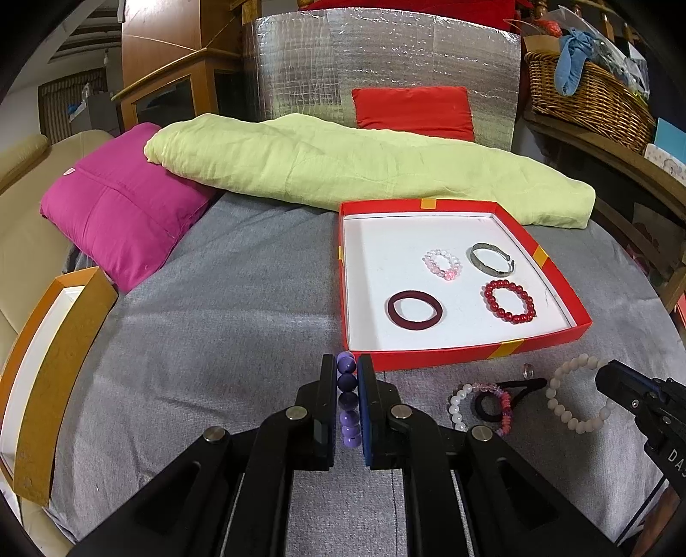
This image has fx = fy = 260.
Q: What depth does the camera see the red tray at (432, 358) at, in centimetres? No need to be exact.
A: approximately 19 cm
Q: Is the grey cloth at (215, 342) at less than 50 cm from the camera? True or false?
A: true
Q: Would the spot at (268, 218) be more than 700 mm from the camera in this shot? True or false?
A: false
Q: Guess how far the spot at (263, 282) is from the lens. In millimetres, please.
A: approximately 295 mm
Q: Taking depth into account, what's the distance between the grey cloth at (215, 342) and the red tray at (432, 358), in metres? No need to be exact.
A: approximately 0.20 m
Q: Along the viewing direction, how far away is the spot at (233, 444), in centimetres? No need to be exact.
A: approximately 7 cm
